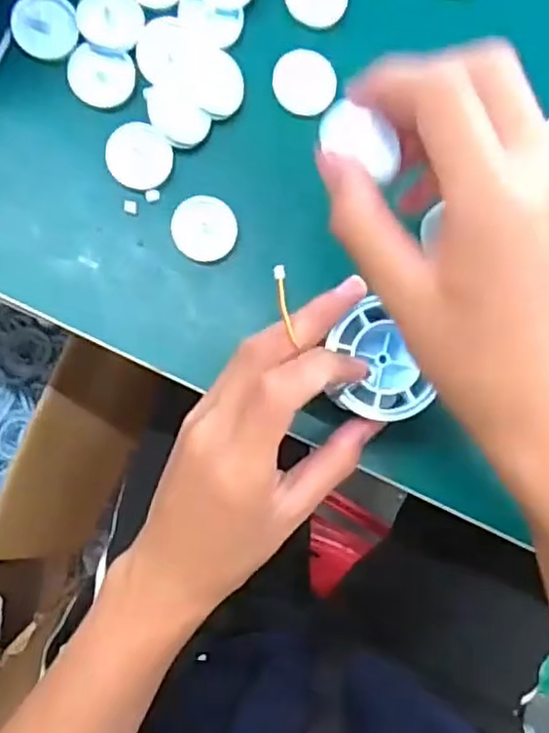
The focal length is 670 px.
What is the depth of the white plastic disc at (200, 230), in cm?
33.8
